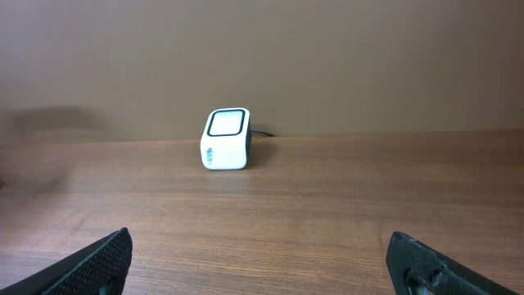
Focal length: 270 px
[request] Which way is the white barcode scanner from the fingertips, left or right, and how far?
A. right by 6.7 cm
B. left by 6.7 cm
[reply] B
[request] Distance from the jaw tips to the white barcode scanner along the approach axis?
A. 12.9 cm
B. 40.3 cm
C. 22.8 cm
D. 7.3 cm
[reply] B
